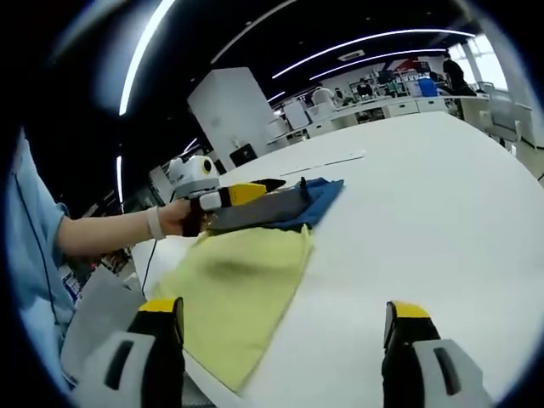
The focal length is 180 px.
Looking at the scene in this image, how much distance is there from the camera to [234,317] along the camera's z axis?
19.0cm

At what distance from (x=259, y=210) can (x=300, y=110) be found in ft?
7.746

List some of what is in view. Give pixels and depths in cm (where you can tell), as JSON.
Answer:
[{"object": "garment", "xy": [246, 272], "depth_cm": 25.4}, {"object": "light blue sleeve", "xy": [34, 246]}]

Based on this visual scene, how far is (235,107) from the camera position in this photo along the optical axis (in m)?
2.638

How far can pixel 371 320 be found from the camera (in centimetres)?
12.1

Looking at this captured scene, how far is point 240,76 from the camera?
2626mm

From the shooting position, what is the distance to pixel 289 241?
0.271 m

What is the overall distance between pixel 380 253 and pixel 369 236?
0.111 feet

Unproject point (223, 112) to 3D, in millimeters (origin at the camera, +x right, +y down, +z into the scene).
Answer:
(-1017, -1862, 2671)

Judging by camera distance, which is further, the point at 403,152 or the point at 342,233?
the point at 403,152

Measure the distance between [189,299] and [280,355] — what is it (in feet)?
0.657

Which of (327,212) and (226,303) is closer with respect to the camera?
(226,303)

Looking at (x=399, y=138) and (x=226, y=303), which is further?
(x=399, y=138)

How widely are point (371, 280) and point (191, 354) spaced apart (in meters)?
0.231

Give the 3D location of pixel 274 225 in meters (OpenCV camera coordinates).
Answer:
(-0.011, 0.015, 0.325)

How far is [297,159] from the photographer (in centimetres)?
72.2

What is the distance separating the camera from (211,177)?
0.289 metres

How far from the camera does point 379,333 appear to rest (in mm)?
107
